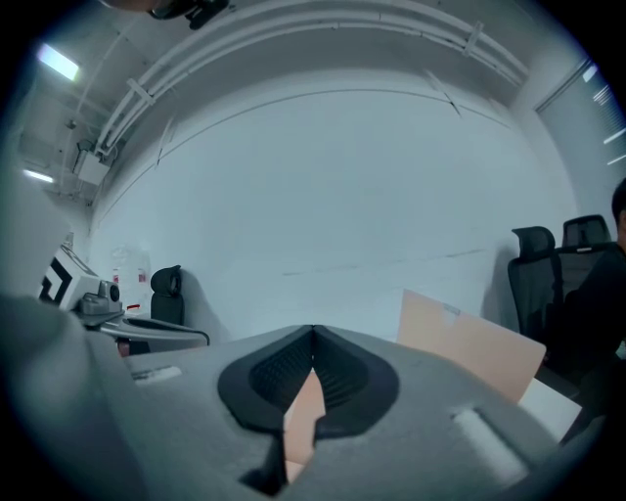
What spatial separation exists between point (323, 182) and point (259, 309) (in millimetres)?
637

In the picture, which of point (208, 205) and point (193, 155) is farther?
point (193, 155)

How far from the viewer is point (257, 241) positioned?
0.638 m

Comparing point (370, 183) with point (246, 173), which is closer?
point (370, 183)

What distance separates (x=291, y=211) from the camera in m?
0.630

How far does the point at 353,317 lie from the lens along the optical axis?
0.562 m

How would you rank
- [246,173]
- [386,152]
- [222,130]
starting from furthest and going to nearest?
[222,130] > [246,173] > [386,152]

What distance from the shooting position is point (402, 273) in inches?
21.67

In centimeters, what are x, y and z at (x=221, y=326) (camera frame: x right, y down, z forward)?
(-47.7, 39.5, 63.2)

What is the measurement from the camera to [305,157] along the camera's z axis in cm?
64.6

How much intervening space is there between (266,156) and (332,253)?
60.5cm

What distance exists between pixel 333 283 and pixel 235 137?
1.019 m

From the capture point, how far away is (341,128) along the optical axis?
0.637 metres

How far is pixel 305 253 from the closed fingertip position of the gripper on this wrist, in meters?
0.503

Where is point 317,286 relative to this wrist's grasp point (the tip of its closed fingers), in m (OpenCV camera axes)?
(0.018, 0.098, 0.484)

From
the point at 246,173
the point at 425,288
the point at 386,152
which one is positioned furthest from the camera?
the point at 246,173

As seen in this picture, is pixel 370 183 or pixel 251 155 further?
pixel 251 155

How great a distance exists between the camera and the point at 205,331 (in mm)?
642

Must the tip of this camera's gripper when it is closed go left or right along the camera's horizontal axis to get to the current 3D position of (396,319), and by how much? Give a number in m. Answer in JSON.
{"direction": "right", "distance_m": 0.350}

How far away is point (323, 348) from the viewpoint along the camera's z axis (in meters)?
0.091

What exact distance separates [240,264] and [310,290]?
0.347 m

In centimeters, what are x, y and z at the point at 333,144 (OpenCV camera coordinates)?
(9.1, -51.9, 63.5)

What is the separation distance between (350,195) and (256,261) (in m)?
0.505

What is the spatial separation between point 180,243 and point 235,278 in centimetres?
47.4

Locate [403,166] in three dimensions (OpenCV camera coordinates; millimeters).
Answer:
(420, -391, 583)

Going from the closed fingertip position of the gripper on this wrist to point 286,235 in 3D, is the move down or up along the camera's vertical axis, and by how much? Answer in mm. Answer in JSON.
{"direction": "up", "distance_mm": 113}

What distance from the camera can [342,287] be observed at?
0.577 metres
